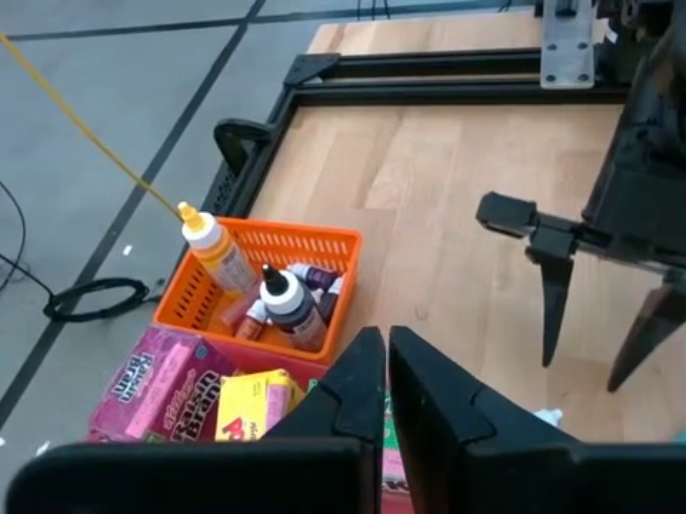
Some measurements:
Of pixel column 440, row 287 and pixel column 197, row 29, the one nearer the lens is pixel column 440, row 287.
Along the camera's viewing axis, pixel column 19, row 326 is one hundred fifty-eight centimetres out.
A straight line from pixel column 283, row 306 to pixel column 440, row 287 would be fifteen centimetres long.
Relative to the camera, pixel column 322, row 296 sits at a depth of thirty-nine centimetres.
